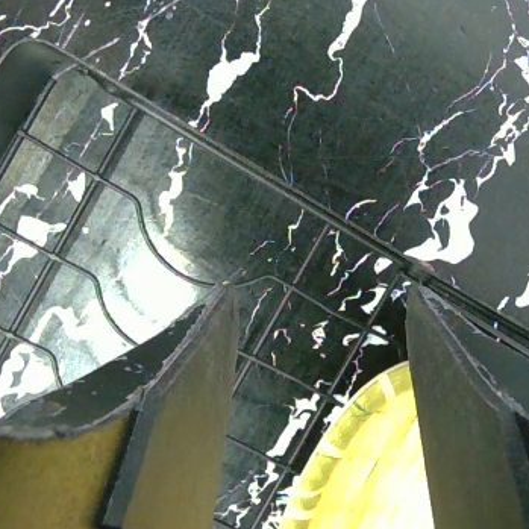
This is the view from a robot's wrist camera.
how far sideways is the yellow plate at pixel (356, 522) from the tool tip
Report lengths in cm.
right by 1.4
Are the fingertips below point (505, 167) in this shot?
yes
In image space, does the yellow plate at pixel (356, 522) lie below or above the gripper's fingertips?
below
